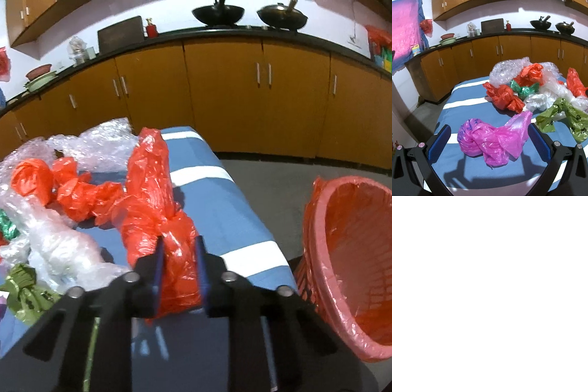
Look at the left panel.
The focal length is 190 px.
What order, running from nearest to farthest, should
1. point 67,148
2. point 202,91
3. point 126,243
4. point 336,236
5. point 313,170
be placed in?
point 126,243, point 67,148, point 336,236, point 202,91, point 313,170

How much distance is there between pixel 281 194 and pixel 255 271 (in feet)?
2.748

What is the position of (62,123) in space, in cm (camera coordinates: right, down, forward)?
(-99.8, -55.5, 105.1)

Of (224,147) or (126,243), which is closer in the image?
(126,243)

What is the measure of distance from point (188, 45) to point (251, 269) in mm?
941

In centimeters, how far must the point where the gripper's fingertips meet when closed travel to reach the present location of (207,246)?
4.6

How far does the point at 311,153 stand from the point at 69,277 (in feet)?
4.011

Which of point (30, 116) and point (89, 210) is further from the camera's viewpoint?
point (30, 116)

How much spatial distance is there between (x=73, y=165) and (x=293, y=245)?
0.780 metres

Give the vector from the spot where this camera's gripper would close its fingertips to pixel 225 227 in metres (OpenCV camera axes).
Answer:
(0.040, -0.005, 0.053)

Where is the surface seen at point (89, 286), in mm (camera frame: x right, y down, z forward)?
(-79, 69, 110)

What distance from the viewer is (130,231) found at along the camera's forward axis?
4.89 inches

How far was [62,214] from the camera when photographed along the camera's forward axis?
174 millimetres

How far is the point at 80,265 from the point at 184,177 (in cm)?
16.4

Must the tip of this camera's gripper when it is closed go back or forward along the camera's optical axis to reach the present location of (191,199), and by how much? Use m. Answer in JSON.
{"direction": "forward", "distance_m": 0.084}

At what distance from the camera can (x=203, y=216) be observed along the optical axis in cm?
19.4

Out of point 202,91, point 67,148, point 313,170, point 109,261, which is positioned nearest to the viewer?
point 109,261

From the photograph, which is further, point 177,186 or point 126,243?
point 177,186

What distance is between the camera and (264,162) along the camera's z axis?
1.076m

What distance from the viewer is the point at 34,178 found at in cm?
14.9

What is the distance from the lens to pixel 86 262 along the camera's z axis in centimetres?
12.3

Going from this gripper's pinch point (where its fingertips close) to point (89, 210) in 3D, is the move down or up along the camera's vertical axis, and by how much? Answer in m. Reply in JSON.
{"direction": "up", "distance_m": 0.020}

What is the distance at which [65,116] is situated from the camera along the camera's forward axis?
1.000 m

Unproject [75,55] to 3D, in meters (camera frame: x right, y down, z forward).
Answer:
(-0.949, -1.158, 0.930)

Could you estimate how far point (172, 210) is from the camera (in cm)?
13.5

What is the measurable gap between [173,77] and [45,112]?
1070mm

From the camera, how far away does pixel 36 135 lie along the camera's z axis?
3.073 feet
